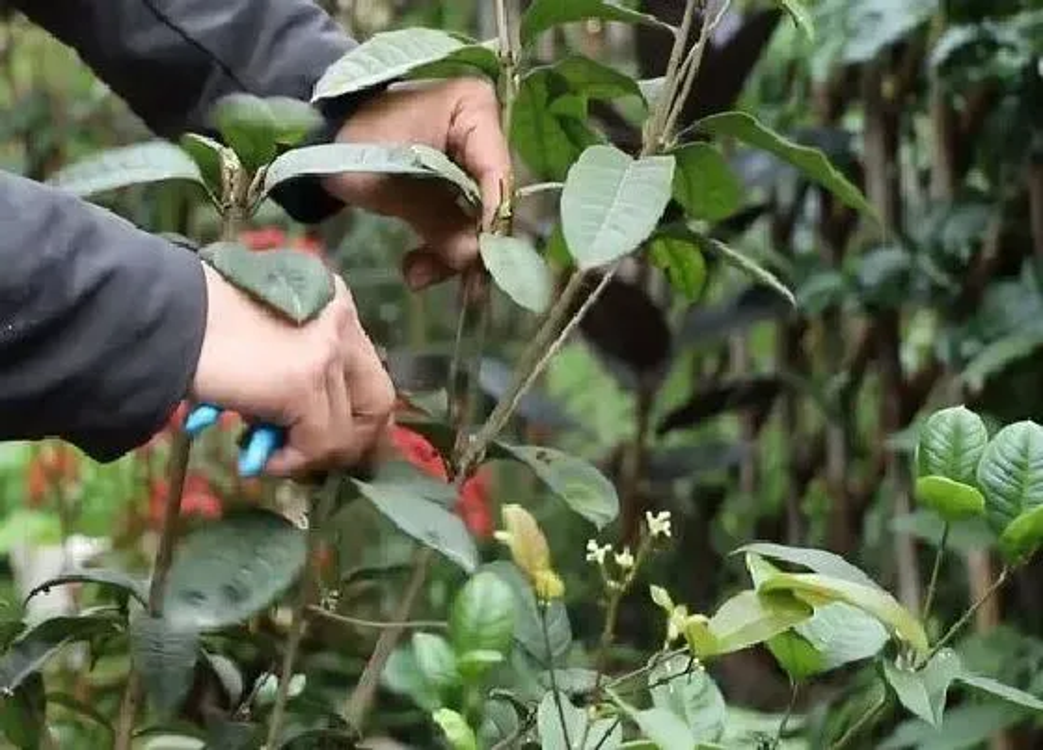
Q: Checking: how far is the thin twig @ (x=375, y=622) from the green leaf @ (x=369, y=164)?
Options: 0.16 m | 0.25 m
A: 0.25 m
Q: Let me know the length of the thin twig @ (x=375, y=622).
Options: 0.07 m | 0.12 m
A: 0.07 m
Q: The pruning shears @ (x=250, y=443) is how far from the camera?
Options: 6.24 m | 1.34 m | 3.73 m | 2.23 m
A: 1.34 m
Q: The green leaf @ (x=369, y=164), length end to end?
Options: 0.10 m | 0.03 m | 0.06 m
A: 0.10 m
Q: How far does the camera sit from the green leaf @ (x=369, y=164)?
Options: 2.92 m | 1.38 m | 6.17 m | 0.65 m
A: 1.38 m
